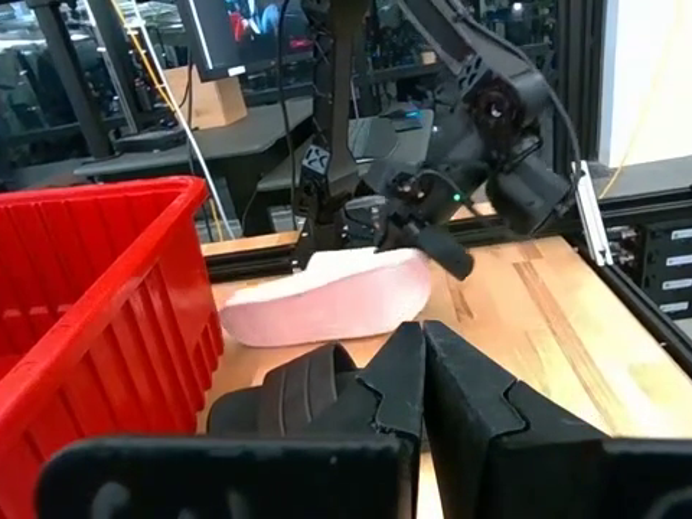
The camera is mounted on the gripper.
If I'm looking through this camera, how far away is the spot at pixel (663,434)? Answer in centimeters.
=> 35.9 cm
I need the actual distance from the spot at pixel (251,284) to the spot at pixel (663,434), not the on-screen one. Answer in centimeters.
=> 57.2 cm
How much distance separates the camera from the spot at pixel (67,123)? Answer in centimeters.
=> 365.8 cm
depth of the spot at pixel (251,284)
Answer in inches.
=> 29.4 in
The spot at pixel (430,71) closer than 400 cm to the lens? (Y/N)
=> Y
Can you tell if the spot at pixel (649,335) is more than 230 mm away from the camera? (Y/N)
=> Y
